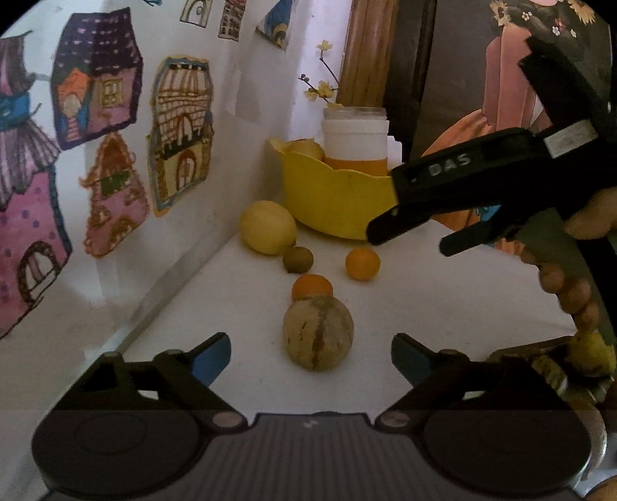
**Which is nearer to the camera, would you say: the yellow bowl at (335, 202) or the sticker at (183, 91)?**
the sticker

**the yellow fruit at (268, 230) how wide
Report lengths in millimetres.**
60 millimetres

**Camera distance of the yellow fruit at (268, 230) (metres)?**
0.277 metres

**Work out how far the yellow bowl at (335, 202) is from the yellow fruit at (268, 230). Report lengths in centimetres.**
8.0 centimetres

